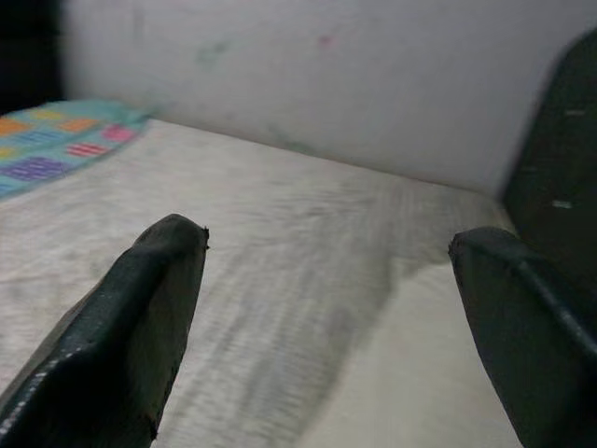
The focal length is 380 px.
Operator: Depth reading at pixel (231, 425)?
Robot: Maybe 19.0 inches.
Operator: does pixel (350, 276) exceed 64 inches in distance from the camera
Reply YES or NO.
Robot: NO
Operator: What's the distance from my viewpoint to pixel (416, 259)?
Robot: That's 34.3 inches.
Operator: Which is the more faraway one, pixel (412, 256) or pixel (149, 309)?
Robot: pixel (412, 256)
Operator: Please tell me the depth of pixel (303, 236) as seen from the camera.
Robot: Pixel (303, 236) sits about 35.0 inches away.
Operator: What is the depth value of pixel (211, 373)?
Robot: 21.3 inches from the camera.
